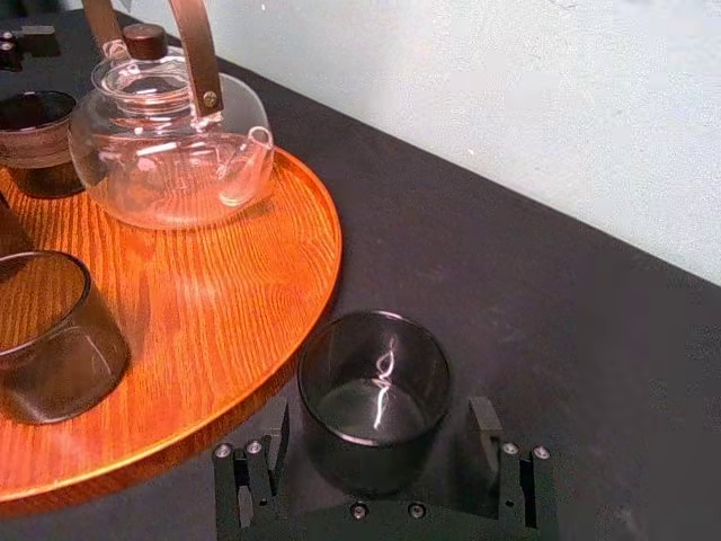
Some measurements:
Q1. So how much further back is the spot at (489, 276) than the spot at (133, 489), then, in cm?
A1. 10.7cm

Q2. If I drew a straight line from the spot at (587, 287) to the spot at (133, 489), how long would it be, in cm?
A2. 29.3cm

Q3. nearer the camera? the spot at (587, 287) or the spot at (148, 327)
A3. the spot at (148, 327)

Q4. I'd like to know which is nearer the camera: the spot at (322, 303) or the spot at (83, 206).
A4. the spot at (322, 303)

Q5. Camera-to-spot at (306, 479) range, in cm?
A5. 20.9cm

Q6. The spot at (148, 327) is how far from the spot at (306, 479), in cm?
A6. 13.3cm

